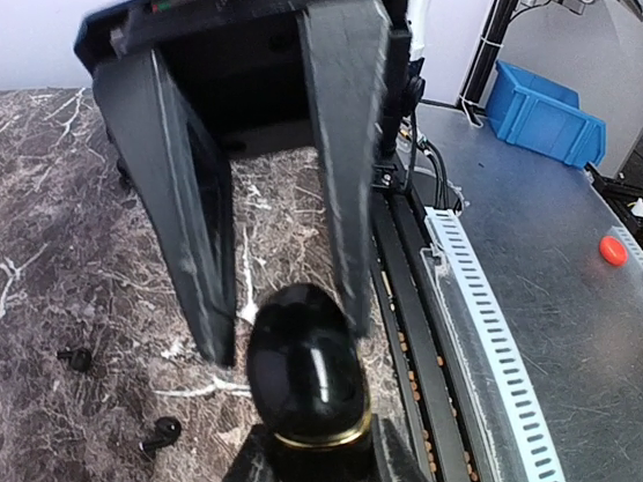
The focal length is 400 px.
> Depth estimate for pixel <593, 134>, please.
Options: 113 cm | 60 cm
60 cm
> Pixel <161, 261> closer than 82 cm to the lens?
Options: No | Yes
Yes
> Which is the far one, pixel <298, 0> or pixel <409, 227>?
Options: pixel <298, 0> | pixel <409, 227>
pixel <409, 227>
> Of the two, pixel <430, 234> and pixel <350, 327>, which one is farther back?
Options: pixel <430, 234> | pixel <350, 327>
pixel <430, 234>
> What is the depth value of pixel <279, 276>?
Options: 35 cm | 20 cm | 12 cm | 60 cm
35 cm
